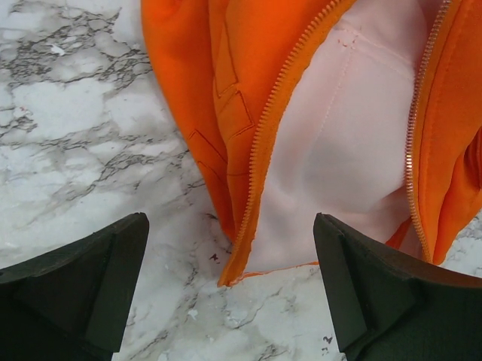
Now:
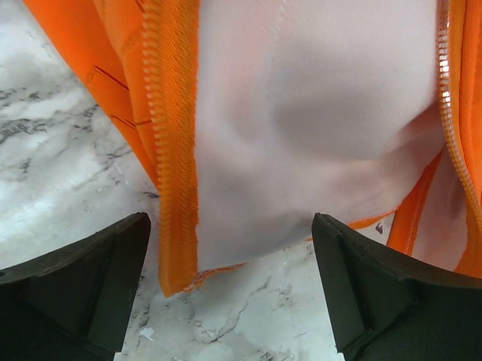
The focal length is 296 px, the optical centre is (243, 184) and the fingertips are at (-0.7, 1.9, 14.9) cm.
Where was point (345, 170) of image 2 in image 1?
[346, 218]
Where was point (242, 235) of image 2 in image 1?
[275, 251]
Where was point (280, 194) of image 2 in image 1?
[302, 228]
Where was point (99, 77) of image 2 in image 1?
[196, 136]
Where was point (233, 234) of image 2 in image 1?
[270, 249]
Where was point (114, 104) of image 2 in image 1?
[203, 155]
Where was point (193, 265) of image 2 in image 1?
[243, 266]
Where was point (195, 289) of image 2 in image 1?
[230, 287]
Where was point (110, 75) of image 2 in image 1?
[203, 136]
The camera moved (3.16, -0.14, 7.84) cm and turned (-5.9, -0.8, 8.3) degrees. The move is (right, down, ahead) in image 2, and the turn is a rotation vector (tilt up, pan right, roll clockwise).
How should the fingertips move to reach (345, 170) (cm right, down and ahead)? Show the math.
In image 1: (346, 218)
Lens distortion: small
With the camera's turn undone = (346, 218) rotated by (5.9, 0.8, -8.3) degrees = (352, 172)
Parallax in x = 352 - 345 = 7 px, too small to triangulate
Depth by eye ≈ 15.4 cm
Right of the camera = (x - centre x) * depth / focal length = (345 - 243) * 15.4 / 296 = 5.3 cm
Down from the camera = (y - centre y) * depth / focal length = (170 - 184) * 15.4 / 296 = -0.7 cm
From the fingertips = (right, down, depth) - fingertips = (5.3, -0.7, 15.4) - (-0.7, 1.9, 14.9) = (6.0, -2.6, 0.5) cm
Between the fingers? no
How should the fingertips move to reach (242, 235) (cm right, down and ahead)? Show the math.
In image 1: (275, 251)
Lens distortion: small
With the camera's turn undone = (275, 251) rotated by (5.9, 0.8, -8.3) degrees = (286, 214)
Parallax in x = 286 - 242 = 44 px
Pixels from centre = 286 - 243 = 43 px
Depth = (focal length * move right - pixels from centre * move ahead) / parallax = (296 * 3.16 - 43 * 7.84) / 44 = (935.36 - 337.12) / 44 = 598.24 / 44 = 13.6 cm
Right of the camera = (x - centre x) * depth / focal length = (242 - 243) * 13.6 / 296 = 0.0 cm
Down from the camera = (y - centre y) * depth / focal length = (235 - 184) * 13.6 / 296 = 2.3 cm
From the fingertips = (right, down, depth) - fingertips = (0.0, 2.3, 13.6) - (-0.7, 1.9, 14.9) = (0.7, 0.4, -1.3) cm
Between the fingers? yes
